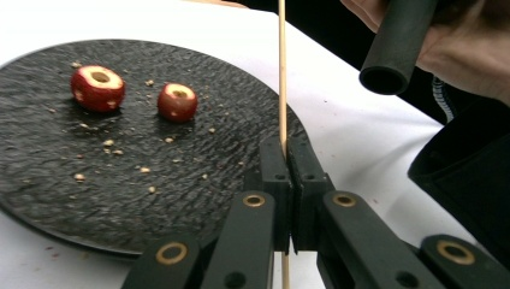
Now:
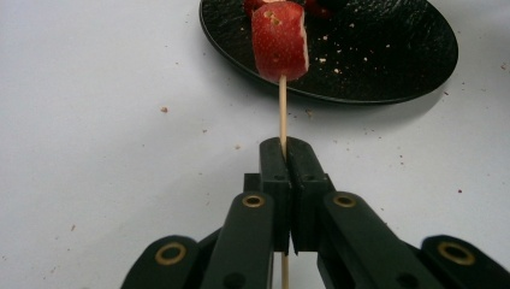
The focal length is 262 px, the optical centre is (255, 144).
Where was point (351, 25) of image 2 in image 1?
[211, 131]
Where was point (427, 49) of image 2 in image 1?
hidden
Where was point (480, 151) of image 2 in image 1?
out of view
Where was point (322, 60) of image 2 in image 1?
[145, 170]
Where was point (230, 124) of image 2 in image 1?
out of view
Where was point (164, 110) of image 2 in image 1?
out of view
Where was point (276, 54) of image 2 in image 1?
moved
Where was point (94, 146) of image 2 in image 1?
out of view
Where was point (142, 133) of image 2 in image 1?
out of view
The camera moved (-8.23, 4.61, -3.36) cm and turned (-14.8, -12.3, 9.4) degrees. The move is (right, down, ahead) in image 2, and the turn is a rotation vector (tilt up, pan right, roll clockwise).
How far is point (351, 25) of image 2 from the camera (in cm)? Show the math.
Match in image 1: (211, 131)
Lens distortion: small
With the camera's turn undone = (211, 131) rotated by (14.8, 12.3, -9.4) degrees = (260, 64)
Parallax in x = 260 - 351 = -91 px
Pixels from centre = 260 - 255 = 5 px
Depth = (focal length * move right - pixels from centre * move ahead) / parallax = (262 * (-8.23) - 5 * (-3.36)) / (-91) = (-2156.26 - (-16.8)) / (-91) = -2139.46 / (-91) = 23.5 cm
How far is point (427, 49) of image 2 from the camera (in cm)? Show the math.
Match in image 1: hidden, so can't triangulate
Depth by eye ~ 20.6 cm
